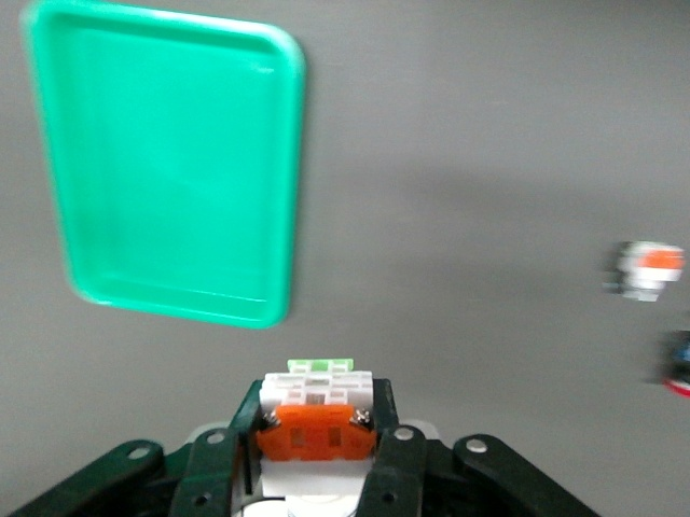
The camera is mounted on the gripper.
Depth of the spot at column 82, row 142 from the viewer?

Roughly 46.2 cm.

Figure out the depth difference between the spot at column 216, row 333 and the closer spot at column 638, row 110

Around 15.2 cm deeper.

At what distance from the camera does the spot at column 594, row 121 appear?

Its depth is about 41.1 cm.

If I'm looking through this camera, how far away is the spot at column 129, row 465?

About 10.3 cm from the camera.

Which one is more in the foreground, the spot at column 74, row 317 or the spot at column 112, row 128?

the spot at column 112, row 128

